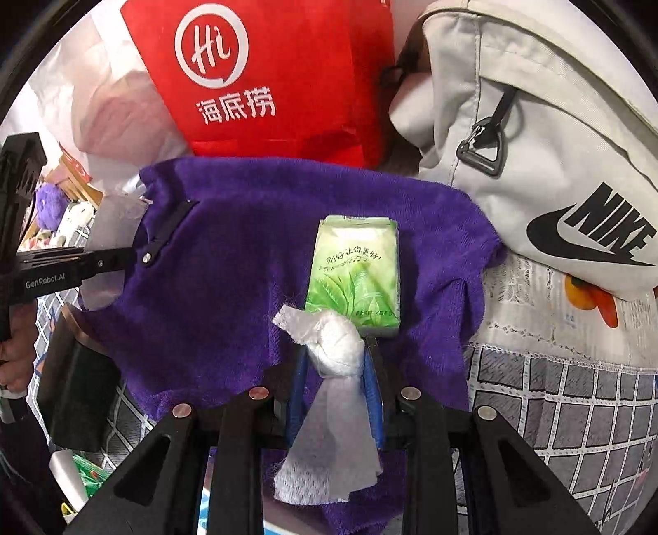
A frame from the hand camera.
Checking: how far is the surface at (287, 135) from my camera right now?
19.0 centimetres

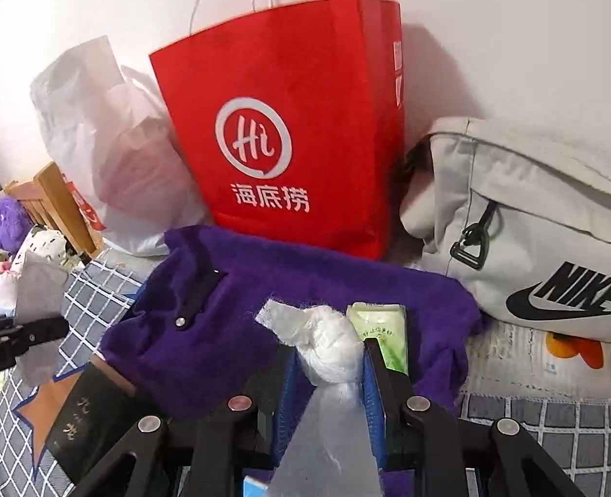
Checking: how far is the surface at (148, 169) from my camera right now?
33.7 centimetres

